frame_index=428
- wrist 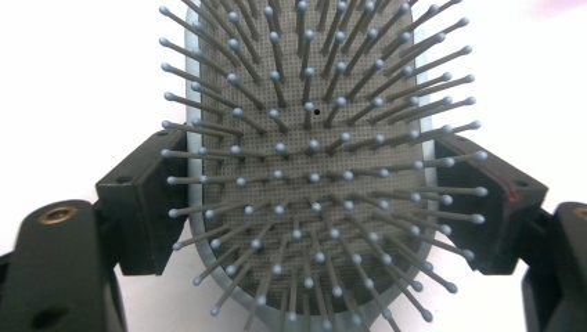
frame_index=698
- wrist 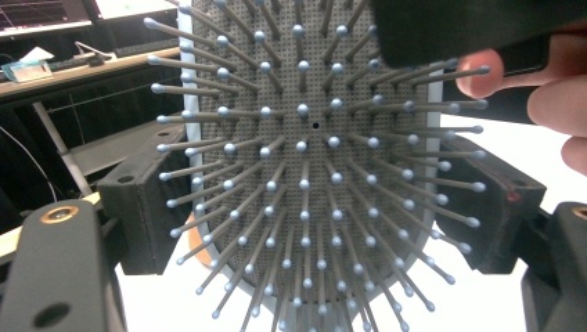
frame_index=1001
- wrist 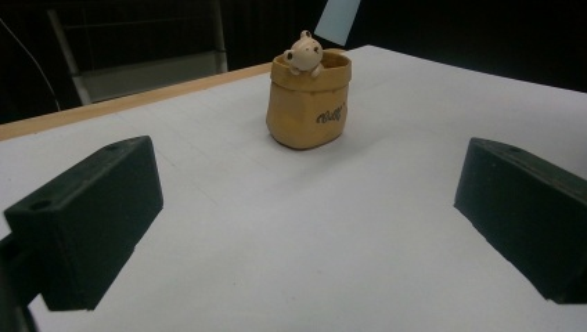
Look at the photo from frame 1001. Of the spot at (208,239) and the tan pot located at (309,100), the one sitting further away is the tan pot located at (309,100).
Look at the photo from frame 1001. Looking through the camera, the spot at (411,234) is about 8 inches away.
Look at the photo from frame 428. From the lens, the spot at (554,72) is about 7 inches away.
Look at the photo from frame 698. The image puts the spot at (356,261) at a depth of 3 inches.
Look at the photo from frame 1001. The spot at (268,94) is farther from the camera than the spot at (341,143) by 4 inches.
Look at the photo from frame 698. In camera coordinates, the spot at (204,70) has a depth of 3 inches.
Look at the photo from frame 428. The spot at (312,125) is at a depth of 4 inches.
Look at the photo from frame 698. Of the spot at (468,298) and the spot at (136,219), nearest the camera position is the spot at (136,219).
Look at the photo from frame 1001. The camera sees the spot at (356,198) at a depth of 9 inches.
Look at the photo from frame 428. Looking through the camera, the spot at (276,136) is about 4 inches away.
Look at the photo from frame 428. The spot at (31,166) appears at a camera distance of 6 inches.
